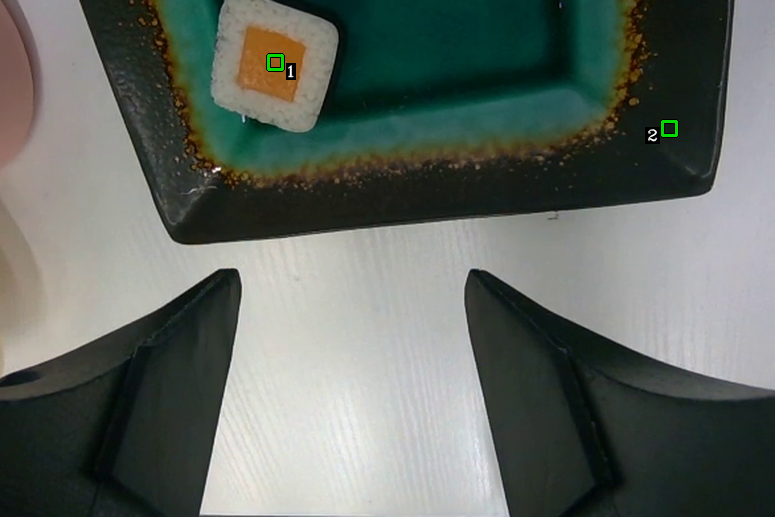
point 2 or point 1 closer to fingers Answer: Point 1 is the nearer one.
